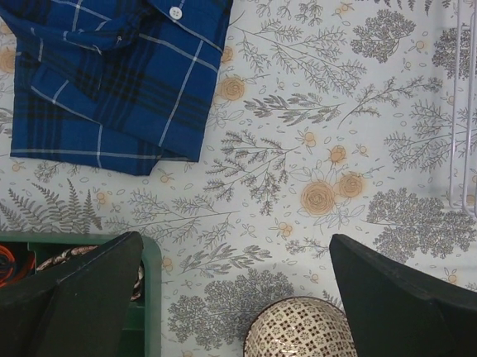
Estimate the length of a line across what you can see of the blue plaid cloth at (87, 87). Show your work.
Real size ~ 22.4 cm
Opposite edges: (15, 87), (214, 87)
Apparent size = 214 - 15 = 199 px
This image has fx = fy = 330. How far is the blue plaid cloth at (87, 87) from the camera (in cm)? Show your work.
Distance = focal length * real size / apparent size = 330 * 22.4 / 199 = 37.1 cm
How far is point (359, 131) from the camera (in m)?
0.37
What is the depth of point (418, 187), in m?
0.38
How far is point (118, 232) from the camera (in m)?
0.38
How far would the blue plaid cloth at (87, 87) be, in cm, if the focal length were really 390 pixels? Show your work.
Distance = focal length * real size / apparent size = 390 * 22.4 / 199 = 43.9 cm
